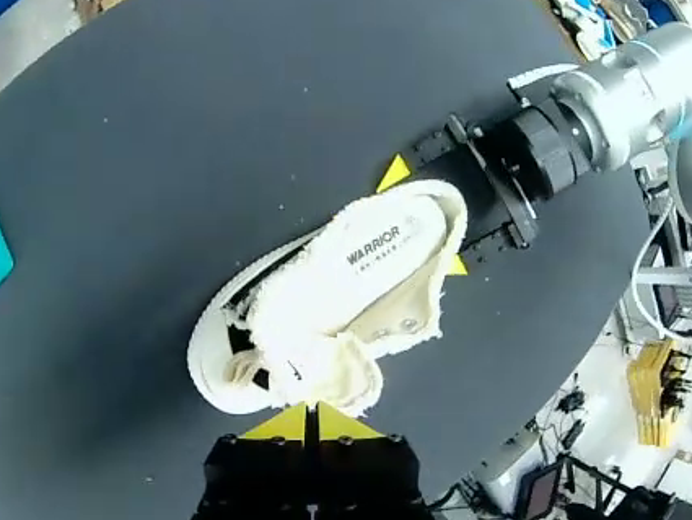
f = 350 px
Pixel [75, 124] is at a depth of 0.244 m.
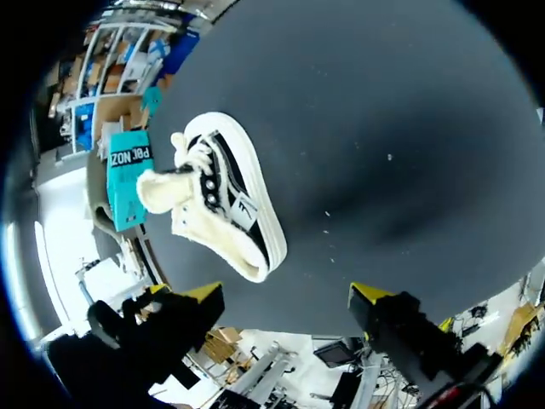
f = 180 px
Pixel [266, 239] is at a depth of 0.227 m.
